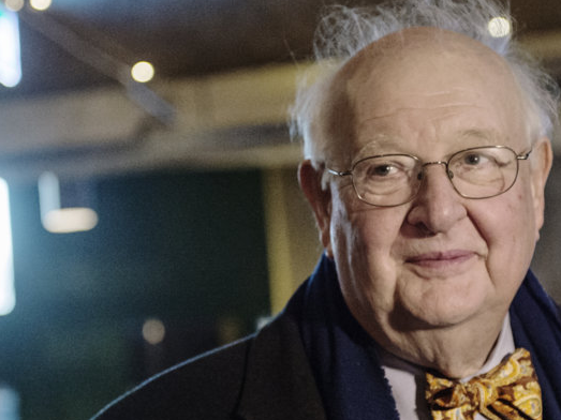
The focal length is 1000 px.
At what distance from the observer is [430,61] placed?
165cm

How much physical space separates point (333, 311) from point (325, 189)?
0.21 metres

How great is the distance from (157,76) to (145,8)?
152cm

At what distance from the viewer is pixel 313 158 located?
177 cm

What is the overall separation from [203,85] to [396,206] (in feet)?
13.8

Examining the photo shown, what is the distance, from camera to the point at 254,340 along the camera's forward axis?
1728mm

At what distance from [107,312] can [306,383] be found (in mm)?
6905

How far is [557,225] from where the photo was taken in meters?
7.14

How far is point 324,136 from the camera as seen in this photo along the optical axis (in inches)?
68.0

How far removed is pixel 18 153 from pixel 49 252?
3.17m

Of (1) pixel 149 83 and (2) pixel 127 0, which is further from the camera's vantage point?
(1) pixel 149 83

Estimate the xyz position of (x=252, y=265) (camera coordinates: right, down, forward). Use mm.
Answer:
(-208, 417, 7545)

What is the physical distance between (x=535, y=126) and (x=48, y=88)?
12.0 feet

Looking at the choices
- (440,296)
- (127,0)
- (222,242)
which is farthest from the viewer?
(222,242)

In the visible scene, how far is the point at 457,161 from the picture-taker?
1583 mm

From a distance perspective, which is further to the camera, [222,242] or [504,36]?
[222,242]

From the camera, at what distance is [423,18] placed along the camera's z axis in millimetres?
1945

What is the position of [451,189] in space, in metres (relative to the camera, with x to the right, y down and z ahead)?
(0.27, -0.03, 1.55)

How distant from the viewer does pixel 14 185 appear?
633 centimetres

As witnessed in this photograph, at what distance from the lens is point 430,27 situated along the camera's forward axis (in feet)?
5.78

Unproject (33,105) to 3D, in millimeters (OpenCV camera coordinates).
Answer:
(-1289, -545, 5383)

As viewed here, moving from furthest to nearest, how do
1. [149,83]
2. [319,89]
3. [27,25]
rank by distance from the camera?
[149,83]
[27,25]
[319,89]
